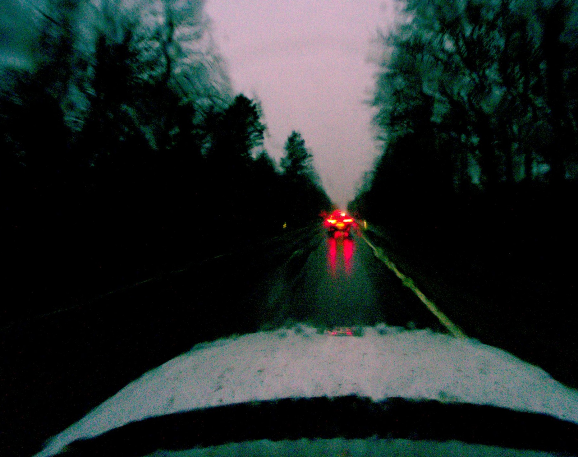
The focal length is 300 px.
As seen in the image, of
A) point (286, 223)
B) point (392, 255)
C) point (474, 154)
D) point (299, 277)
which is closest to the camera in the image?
point (299, 277)

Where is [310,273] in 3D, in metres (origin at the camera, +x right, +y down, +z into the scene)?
(0.59, 1.17, 8.03)

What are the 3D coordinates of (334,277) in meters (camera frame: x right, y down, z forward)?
(1.11, 1.17, 7.28)

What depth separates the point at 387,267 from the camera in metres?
8.74

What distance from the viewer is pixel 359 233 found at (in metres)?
21.2

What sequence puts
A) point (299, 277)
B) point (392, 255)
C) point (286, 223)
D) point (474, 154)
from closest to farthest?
1. point (299, 277)
2. point (392, 255)
3. point (474, 154)
4. point (286, 223)

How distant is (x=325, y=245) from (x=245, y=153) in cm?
1039

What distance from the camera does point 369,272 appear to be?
767 cm

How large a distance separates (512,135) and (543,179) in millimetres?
2869

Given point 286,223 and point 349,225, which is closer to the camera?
point 349,225

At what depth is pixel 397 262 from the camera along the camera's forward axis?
9.27 meters

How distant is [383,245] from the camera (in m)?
14.4

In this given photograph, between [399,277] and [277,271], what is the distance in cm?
326

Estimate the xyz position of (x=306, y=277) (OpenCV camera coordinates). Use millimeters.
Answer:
(457, 1200, 7563)

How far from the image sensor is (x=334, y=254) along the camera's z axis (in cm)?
2155

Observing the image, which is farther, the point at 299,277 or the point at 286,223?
the point at 286,223

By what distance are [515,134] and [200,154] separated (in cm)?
2248

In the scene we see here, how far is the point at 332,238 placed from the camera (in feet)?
70.7

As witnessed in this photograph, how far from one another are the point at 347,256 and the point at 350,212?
3.07 meters

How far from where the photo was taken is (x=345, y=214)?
21255mm

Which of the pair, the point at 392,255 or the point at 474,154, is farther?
the point at 474,154

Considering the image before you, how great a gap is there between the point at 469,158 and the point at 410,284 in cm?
1878

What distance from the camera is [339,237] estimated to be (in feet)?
70.8
